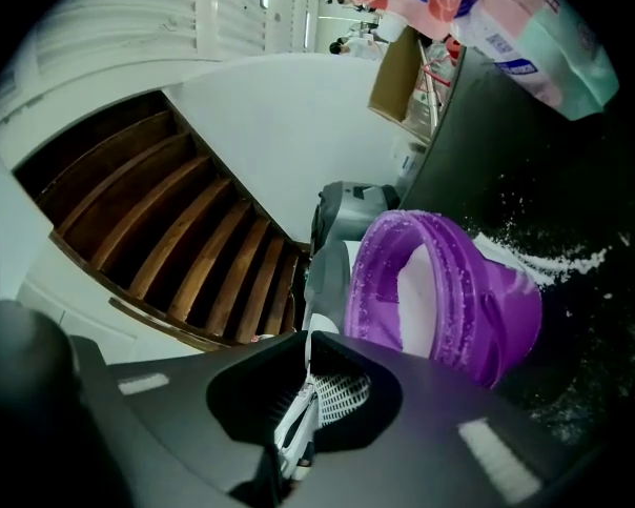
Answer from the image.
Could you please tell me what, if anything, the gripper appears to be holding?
Nothing, as far as can be seen

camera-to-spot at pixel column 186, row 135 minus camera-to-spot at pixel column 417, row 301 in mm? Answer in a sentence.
The spot at pixel column 186, row 135 sits 678 mm further back.

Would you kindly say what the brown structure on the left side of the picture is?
A wooden staircase

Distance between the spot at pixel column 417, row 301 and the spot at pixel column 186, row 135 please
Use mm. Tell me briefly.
Approximately 1669 mm.

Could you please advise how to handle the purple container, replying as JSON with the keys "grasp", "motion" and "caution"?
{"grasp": "hold it gently but securely by its side or rim", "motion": "turn it upright slowly and keep it level", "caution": "avoid spilling more of the white powder"}

